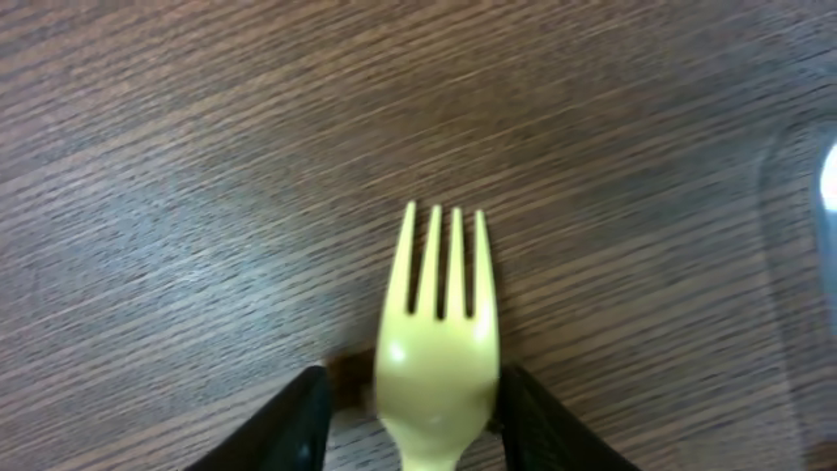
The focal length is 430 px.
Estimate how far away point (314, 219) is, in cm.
10.4
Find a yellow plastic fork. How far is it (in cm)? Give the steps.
Position in the image: (437, 357)
Edges: (379, 336), (497, 336)
Apparent size = 497 - 379 = 118 px
Actual size ≈ 2.6 cm
Depth = focal length · actual size / apparent size = 430 · 2.6 / 118 = 9.5 cm
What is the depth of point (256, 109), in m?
0.10
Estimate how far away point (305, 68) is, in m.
0.10
